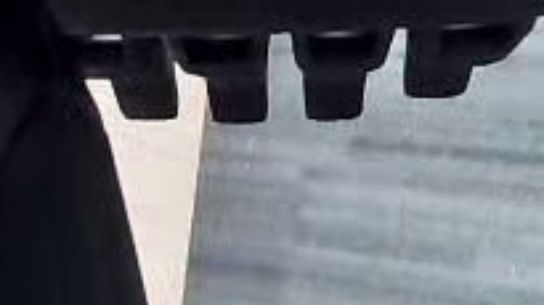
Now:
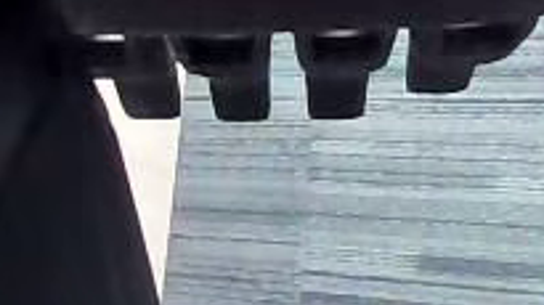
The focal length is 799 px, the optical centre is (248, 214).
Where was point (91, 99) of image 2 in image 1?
on the gripper
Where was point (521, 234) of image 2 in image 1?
out of view
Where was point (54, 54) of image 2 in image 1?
on the gripper
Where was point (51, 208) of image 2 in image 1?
on the gripper
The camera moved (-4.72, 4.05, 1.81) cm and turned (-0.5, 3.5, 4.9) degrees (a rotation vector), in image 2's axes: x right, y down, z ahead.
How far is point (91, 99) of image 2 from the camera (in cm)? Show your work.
Same point in image 1: it moves with the camera, so can't triangulate
Depth by eye ≈ 7.4 cm
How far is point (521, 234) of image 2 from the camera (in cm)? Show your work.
Same point in image 1: out of view, so can't triangulate
Depth by eye ≈ 58.0 cm
